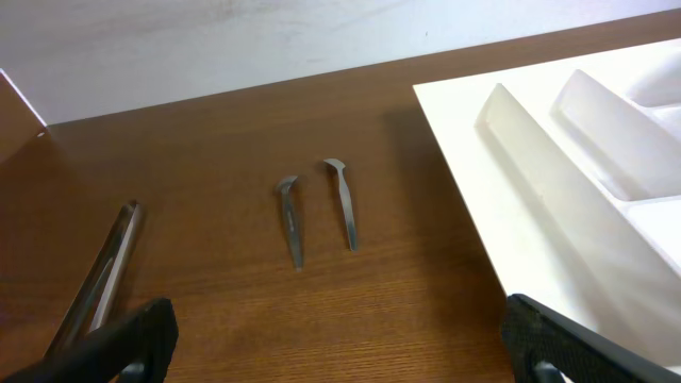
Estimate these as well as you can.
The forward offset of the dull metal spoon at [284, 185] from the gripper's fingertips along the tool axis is twenty-seven centimetres.
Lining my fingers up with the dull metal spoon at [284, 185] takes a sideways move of six centimetres left.
